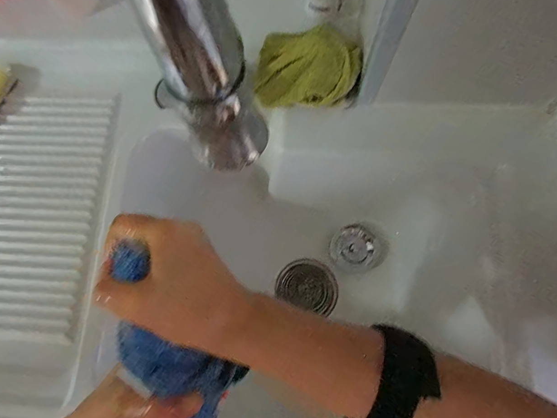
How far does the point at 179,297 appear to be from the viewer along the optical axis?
0.20 m

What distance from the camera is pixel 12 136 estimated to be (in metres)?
0.45

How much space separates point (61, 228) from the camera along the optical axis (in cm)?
43.3

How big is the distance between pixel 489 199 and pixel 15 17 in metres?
0.68

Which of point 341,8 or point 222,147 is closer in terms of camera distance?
point 222,147

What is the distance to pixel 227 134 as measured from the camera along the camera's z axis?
4.58 inches

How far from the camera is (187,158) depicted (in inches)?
18.79

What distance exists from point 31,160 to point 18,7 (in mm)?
227

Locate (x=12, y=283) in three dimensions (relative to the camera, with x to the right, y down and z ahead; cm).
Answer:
(-34.0, 9.5, 41.5)

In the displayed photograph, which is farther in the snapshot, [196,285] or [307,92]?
[307,92]

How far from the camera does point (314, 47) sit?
358 mm

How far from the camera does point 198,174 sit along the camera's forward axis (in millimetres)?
491

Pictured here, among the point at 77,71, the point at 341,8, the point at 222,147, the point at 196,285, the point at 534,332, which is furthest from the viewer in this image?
the point at 77,71

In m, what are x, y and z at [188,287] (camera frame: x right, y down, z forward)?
(-0.055, 0.047, 0.197)

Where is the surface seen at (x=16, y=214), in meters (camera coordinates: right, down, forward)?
(-0.345, 0.008, 0.428)

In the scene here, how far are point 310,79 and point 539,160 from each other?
0.835 feet

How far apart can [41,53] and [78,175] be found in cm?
20.3

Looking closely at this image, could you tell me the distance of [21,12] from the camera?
467mm

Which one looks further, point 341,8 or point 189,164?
point 189,164

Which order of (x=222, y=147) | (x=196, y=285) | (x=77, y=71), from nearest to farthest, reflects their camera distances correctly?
(x=222, y=147)
(x=196, y=285)
(x=77, y=71)

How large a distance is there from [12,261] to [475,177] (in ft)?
1.92

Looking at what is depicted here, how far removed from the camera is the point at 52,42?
476 millimetres

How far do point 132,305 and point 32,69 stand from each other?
47.5cm
